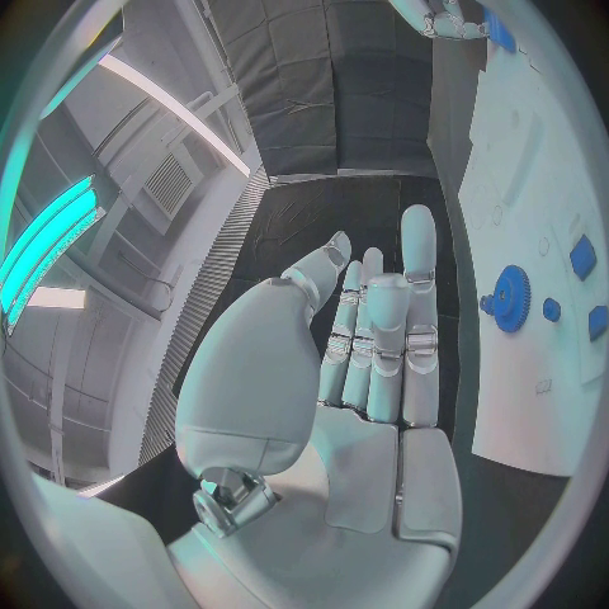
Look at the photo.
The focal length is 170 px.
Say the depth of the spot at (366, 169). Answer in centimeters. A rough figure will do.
approx. 109 centimeters
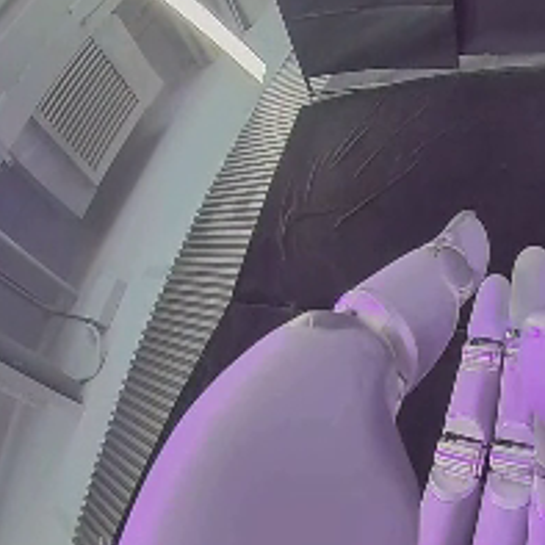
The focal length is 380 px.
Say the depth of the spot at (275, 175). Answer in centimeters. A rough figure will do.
approx. 138 centimeters
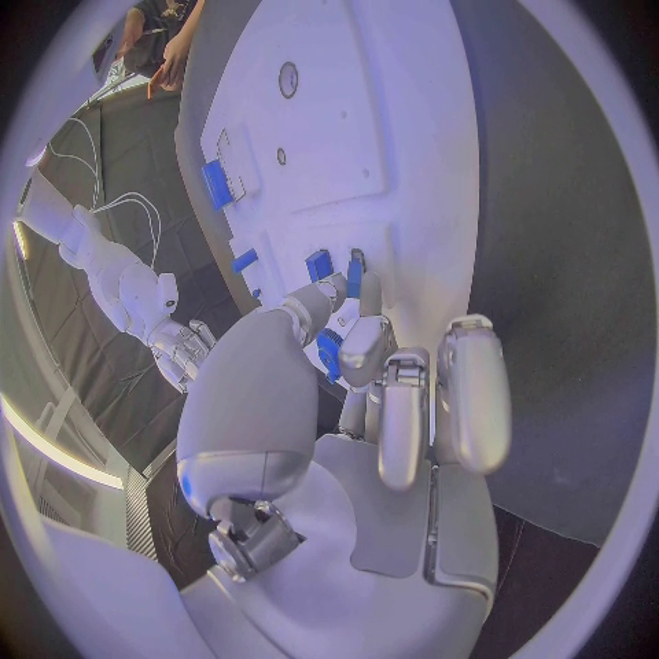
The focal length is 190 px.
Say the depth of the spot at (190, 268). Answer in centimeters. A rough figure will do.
approx. 93 centimeters
